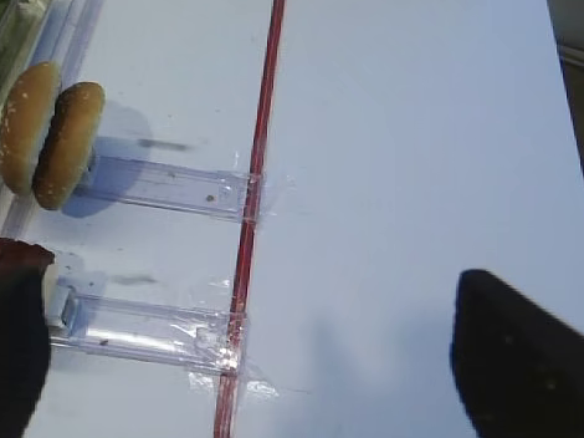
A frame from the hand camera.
- Determine if the end effector, advanced 500 mm along its pointing direction, would still be short of the bun at (80, 103).
[A] Yes
[B] No
- B
- am I lined up on the bun at (80, 103) to within 50 mm
[A] No
[B] Yes
- A
